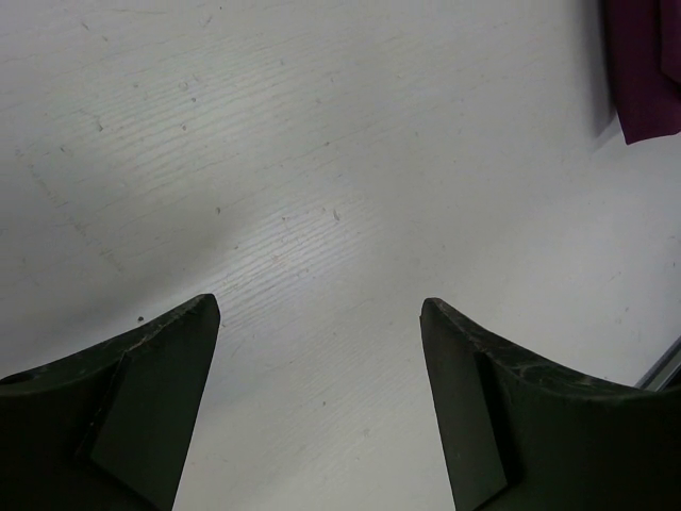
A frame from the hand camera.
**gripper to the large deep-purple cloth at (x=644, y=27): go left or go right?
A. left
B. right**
B

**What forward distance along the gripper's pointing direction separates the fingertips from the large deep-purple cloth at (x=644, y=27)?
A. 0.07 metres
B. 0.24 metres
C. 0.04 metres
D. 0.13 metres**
B

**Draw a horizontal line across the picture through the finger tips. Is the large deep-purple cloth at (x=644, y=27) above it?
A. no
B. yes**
B

